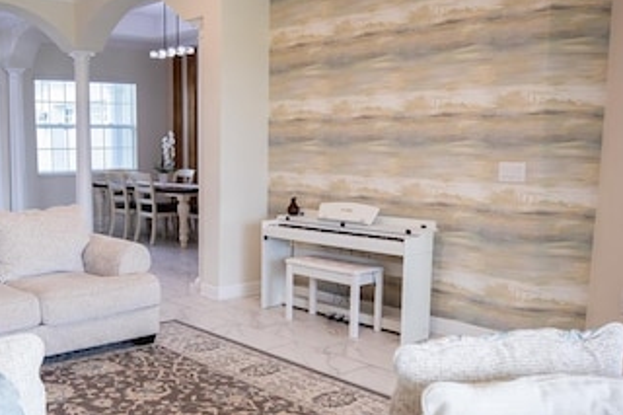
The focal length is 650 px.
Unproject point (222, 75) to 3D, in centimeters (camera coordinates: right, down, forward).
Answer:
(-72, -105, 519)

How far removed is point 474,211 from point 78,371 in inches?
105

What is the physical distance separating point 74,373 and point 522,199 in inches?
112

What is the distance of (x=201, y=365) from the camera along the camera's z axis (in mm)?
3743

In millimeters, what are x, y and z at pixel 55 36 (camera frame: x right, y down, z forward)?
(-2769, -1862, 6751)

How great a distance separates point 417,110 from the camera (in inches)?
184

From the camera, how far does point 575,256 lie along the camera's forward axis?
411 centimetres

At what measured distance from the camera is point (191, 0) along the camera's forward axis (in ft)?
17.7

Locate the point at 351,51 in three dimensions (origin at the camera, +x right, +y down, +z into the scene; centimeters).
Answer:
(27, -115, 500)

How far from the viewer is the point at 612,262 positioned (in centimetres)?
388

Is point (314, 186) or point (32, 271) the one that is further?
point (314, 186)

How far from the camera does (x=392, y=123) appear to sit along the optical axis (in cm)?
482

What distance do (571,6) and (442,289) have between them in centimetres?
187

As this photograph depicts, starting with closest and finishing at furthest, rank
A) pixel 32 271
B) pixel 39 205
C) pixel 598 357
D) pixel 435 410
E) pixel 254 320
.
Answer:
1. pixel 435 410
2. pixel 598 357
3. pixel 32 271
4. pixel 254 320
5. pixel 39 205

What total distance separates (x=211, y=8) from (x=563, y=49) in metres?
2.59

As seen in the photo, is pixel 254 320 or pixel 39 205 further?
pixel 39 205

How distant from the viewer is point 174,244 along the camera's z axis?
843 cm

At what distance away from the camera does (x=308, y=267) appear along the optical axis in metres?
4.71

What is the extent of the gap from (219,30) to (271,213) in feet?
5.21

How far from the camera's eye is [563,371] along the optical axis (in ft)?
4.65

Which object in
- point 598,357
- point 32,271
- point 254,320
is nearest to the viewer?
point 598,357

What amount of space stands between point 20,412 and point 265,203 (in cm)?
455

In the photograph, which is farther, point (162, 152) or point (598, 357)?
point (162, 152)
